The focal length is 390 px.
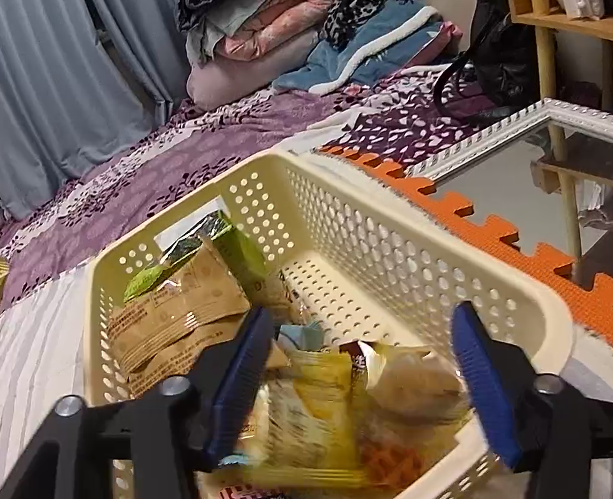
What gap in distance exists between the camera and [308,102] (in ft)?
3.548

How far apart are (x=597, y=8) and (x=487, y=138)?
10.58 inches

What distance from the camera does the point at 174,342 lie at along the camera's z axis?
0.174 metres

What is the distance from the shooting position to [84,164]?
1478mm

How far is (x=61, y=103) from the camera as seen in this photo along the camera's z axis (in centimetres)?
134.0

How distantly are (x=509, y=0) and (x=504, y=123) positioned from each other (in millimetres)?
208

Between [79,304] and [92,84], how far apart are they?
4.164ft

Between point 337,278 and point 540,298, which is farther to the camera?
point 337,278

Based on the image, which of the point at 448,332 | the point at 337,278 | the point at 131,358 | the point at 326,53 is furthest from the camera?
the point at 326,53

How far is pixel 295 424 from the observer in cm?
15.3

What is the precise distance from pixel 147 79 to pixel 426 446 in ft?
5.399

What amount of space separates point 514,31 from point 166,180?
3.004 ft

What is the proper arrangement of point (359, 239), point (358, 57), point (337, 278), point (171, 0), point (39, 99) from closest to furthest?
1. point (359, 239)
2. point (337, 278)
3. point (358, 57)
4. point (39, 99)
5. point (171, 0)

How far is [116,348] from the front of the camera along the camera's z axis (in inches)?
6.89

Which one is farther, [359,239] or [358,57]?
[358,57]

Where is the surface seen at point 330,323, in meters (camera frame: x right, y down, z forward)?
(0.018, 0.056, 0.288)

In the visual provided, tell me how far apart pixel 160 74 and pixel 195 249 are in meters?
1.574

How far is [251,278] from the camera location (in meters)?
0.243

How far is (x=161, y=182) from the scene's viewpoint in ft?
3.318

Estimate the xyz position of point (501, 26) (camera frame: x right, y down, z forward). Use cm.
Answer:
(34.3, -39.9, 54.4)

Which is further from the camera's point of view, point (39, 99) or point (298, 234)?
point (39, 99)

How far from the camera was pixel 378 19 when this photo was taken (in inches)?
40.91

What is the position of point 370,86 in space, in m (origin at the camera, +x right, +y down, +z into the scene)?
(0.172, -0.451, 0.995)
